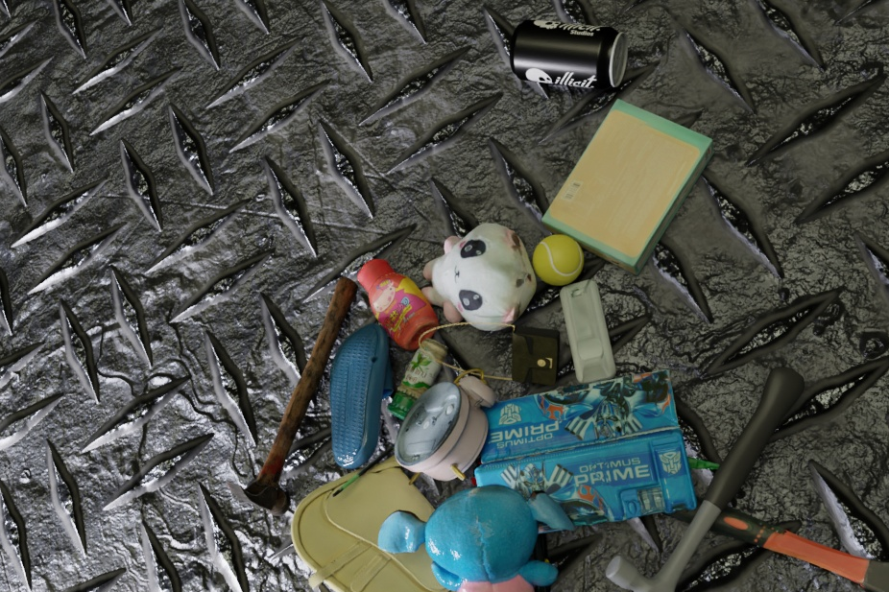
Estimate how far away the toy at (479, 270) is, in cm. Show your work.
Opposite edges: (423, 276), (536, 276)
Actual span across the view ≈ 14.6 cm
Span in the image = 536 − 423 = 113 px
Focal length ≈ 880 px
Depth = focal length × actual span ÷ span in the image = 880 × 14.6 ÷ 113 = 113.7 cm
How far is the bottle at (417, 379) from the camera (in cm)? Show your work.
Opposite edges: (440, 341), (395, 417)
Actual span across the view ≈ 11.6 cm
Span in the image = √((440 − 395)² + (417 − 341)²) = 88 px
Depth = focal length × actual span ÷ span in the image = 880 × 11.6 ÷ 88 = 116.0 cm
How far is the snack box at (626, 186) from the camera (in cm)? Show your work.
Opposite edges: (670, 120), (590, 250)
Actual span across the view ≈ 19.7 cm
Span in the image = √((670 − 590)² + (250 − 120)²) = 153 px
Depth = focal length × actual span ÷ span in the image = 880 × 19.7 ÷ 153 = 113.3 cm
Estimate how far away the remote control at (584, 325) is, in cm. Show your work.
Opposite edges: (577, 282), (598, 380)
Actual span across the view ≈ 12.6 cm
Span in the image = √((598 − 577)² + (380 − 282)²) = 100 px
Depth = focal length × actual span ÷ span in the image = 880 × 12.6 ÷ 100 = 110.9 cm
